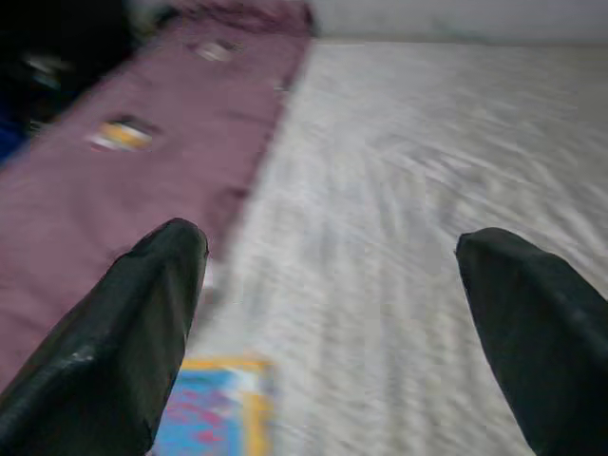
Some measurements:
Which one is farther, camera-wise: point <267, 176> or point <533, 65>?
Point <533, 65> sits farther back.

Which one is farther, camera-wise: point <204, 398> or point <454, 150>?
Point <454, 150> sits farther back.

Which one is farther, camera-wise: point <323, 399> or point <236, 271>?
Point <236, 271> sits farther back.

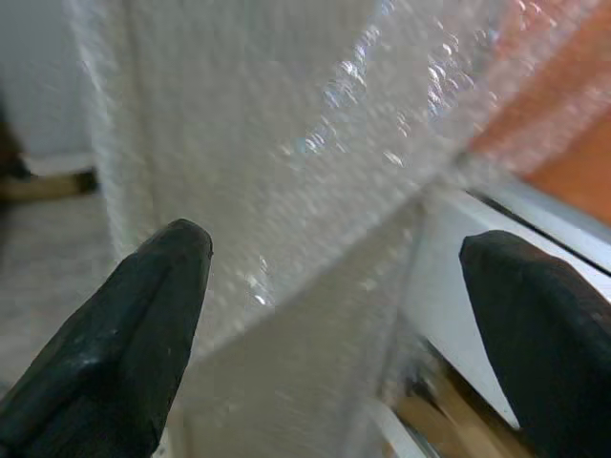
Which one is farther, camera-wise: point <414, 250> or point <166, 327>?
Point <414, 250> sits farther back.

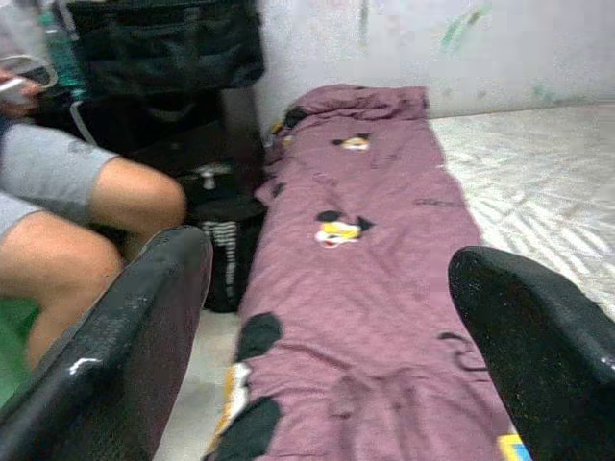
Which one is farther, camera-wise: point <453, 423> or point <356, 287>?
Point <356, 287> sits farther back.

